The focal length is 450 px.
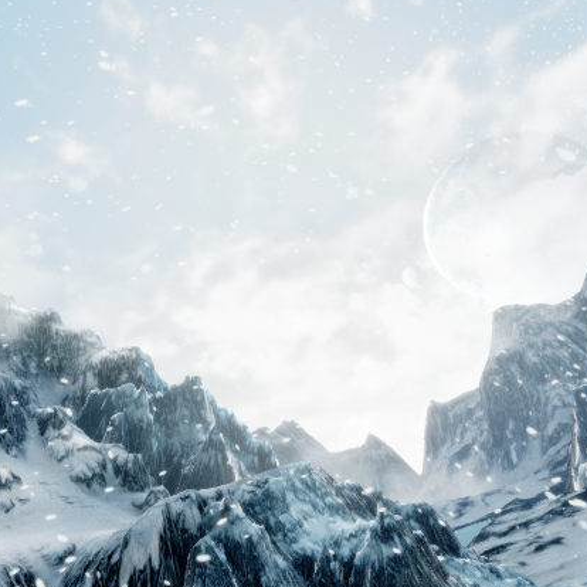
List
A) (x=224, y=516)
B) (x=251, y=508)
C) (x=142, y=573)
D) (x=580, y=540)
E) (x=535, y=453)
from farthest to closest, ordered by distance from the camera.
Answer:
1. (x=535, y=453)
2. (x=580, y=540)
3. (x=251, y=508)
4. (x=224, y=516)
5. (x=142, y=573)

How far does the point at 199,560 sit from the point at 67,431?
1820cm

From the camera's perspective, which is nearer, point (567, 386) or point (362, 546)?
point (362, 546)

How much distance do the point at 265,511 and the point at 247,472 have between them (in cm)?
1910

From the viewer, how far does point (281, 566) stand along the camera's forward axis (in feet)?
35.6

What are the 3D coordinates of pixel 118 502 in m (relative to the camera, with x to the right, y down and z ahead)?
(-7.58, 8.88, 21.62)

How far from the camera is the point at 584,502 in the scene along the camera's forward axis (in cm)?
2684

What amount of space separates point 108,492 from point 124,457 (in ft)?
6.97

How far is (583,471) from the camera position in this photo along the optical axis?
36.5m

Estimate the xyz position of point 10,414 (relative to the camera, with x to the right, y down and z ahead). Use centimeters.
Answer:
(-1428, 587, 2470)

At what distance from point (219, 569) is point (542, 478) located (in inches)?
2376

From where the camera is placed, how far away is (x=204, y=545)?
10.8 meters

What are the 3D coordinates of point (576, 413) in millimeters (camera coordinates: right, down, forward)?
(25272, 10312, 41154)

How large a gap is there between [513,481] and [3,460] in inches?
2944

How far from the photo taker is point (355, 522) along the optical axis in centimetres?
1297

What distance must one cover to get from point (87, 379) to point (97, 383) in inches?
33.9

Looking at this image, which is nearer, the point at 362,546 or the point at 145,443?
the point at 362,546

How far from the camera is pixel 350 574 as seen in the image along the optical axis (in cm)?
1040

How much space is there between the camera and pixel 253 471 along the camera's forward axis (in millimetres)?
30999

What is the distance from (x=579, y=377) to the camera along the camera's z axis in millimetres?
77131

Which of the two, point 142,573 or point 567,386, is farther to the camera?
point 567,386

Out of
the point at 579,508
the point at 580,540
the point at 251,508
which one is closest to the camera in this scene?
the point at 251,508

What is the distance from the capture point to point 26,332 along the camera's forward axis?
3547 centimetres
